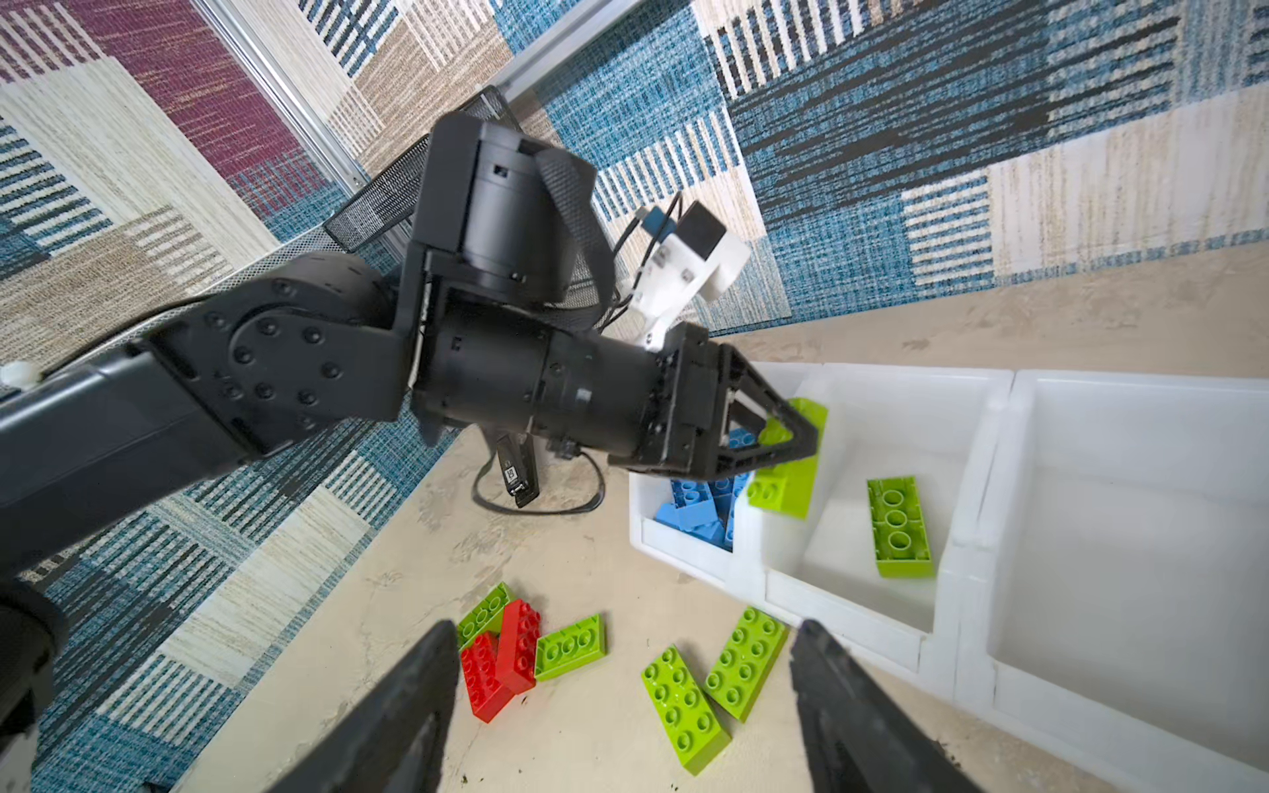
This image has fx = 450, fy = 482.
Question: Would the robot find the lime green lego seen at column 698, row 736 too wide for its fingers, which open to 0.06 m? Answer yes or no.
Answer: No.

Question: Which direction on screen, down or up, brings the lime brick seen at column 782, row 486 to the lime green lego seen at column 698, row 736?
Answer: down

